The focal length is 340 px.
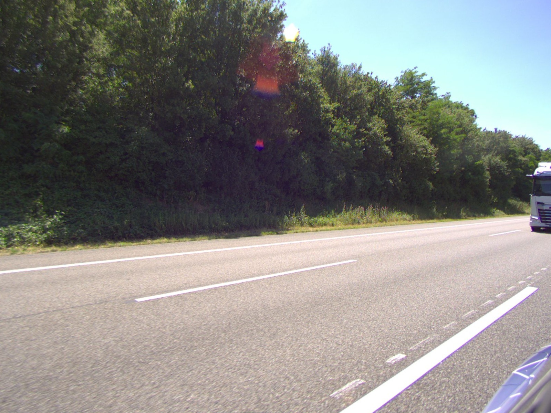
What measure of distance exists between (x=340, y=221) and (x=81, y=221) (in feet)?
54.0

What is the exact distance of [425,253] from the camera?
1044 cm

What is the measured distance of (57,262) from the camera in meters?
8.01

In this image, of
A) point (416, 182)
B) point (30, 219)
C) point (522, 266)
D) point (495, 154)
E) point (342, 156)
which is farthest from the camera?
point (495, 154)

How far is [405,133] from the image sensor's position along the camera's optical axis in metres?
37.0

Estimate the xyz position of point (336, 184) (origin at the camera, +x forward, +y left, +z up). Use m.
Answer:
(27.91, -4.85, 1.68)

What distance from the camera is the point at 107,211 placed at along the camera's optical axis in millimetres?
14647

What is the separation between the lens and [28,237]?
37.3ft

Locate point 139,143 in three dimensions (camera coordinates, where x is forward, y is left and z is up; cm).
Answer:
(1633, 667, 297)

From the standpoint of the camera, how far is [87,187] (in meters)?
15.5

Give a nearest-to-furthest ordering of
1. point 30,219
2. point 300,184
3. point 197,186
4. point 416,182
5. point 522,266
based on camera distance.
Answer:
point 522,266, point 30,219, point 197,186, point 300,184, point 416,182

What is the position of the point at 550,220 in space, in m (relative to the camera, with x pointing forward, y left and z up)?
(20.24, -15.21, -0.76)

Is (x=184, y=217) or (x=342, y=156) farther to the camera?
(x=342, y=156)

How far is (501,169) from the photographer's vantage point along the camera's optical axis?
58084 mm

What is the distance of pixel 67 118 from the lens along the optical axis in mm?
15281

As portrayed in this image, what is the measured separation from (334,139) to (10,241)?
23295 mm

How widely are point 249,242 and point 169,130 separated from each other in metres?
9.62

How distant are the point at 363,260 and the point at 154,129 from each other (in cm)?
1604

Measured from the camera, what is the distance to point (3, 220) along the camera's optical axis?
11.6m

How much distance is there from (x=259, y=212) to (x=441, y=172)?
110 ft

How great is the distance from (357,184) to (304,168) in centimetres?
620

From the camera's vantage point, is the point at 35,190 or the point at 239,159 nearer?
the point at 35,190

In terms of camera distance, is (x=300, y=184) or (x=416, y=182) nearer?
(x=300, y=184)
